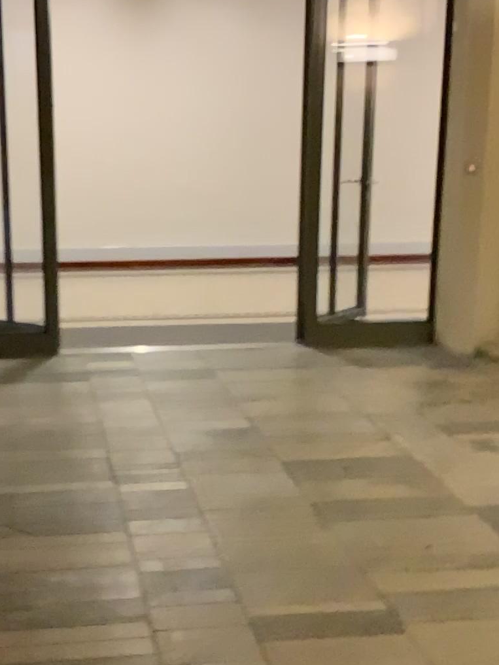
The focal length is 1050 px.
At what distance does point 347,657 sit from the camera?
3.01m

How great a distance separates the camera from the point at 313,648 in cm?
305

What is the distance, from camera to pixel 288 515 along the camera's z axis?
406cm

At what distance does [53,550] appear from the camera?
12.0ft

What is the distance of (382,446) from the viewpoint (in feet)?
16.2

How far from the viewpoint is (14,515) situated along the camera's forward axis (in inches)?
156
